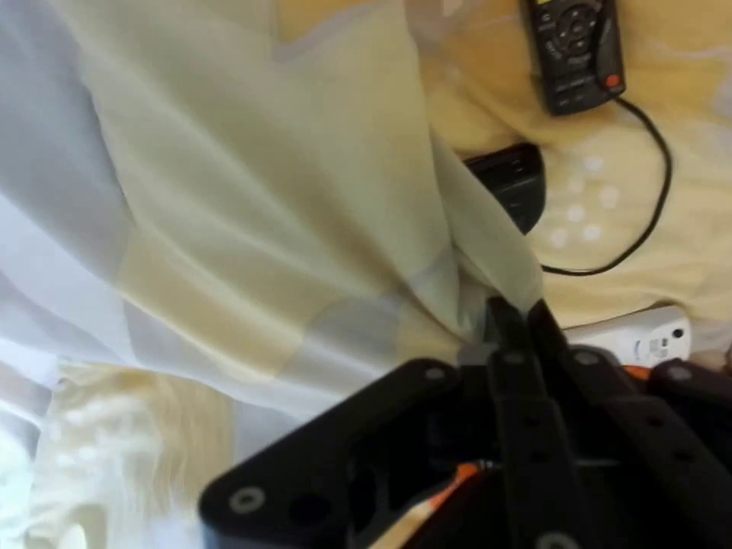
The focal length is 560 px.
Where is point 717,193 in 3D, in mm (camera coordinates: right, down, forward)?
(256, -59, 389)

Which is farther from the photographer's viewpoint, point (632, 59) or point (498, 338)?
point (632, 59)

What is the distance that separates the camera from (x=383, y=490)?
108 mm

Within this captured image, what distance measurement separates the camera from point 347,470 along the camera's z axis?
9.4 cm

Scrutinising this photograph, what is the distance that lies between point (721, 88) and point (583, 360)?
31.9cm

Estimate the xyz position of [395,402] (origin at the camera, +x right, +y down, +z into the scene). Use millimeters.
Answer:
(6, 25, 108)

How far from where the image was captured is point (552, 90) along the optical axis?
0.322 m

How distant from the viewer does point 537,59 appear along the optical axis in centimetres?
32.5

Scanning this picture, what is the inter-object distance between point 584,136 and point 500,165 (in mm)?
66

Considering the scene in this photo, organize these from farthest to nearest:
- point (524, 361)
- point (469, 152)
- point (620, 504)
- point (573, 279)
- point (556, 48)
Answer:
point (573, 279)
point (469, 152)
point (556, 48)
point (524, 361)
point (620, 504)

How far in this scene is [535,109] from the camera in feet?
1.132

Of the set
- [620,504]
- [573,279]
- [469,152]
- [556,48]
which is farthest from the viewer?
[573,279]

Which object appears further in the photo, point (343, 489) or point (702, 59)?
point (702, 59)

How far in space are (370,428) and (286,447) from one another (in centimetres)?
1.5

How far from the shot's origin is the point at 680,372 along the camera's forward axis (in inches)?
4.48

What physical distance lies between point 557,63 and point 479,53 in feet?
0.150

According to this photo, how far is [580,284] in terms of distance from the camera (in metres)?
0.434

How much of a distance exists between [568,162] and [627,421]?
304 millimetres

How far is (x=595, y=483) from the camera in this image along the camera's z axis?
0.089m

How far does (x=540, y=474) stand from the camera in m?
0.081

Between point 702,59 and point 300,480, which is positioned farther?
point 702,59

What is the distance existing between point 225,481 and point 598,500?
0.193 feet

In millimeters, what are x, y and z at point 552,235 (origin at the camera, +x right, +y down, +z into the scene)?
(137, -28, 402)
